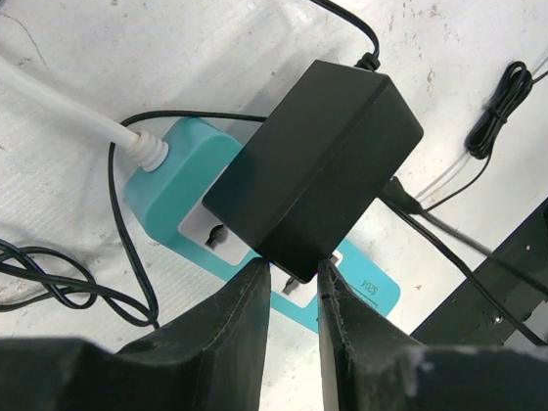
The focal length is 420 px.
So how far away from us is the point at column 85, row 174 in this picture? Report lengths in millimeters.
172 mm.
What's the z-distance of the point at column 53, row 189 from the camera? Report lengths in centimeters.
16.8 cm.
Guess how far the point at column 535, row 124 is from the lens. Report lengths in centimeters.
30.4 cm.
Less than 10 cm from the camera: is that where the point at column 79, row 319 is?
No.
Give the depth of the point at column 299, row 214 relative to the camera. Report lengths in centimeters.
13.4 cm.
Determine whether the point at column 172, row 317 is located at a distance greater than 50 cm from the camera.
No.
